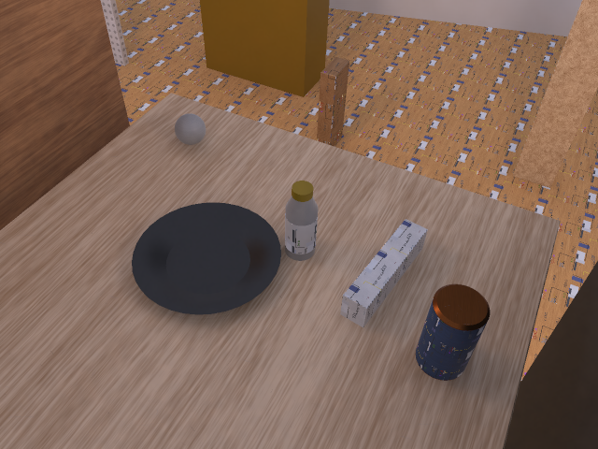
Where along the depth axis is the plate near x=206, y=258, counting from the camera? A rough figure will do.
836 millimeters.
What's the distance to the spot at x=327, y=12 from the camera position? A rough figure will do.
2697 millimeters.
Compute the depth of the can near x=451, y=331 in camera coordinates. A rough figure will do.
631 millimeters.
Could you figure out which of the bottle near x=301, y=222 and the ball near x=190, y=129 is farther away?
The ball.
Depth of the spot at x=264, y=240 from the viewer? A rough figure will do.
851 millimeters.
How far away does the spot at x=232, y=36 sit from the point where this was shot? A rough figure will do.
2758 millimeters.
